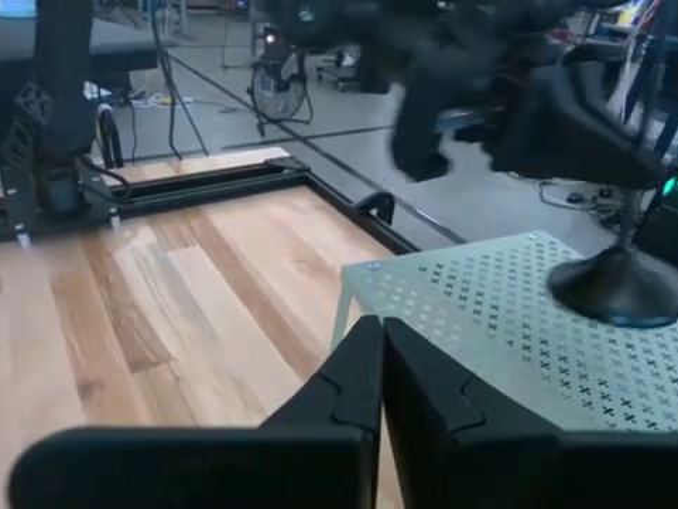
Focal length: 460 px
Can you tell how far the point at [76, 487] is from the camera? 3.6 centimeters
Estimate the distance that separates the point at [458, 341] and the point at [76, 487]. 27.3 centimeters
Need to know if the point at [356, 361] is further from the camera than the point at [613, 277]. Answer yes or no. no
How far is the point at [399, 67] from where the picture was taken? 29.8 centimeters
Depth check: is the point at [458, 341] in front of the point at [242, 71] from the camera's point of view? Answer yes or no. yes
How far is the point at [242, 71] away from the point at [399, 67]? 472.1 centimeters
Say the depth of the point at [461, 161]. 363.5 centimeters
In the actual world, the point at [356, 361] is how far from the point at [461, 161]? 375.7 centimeters
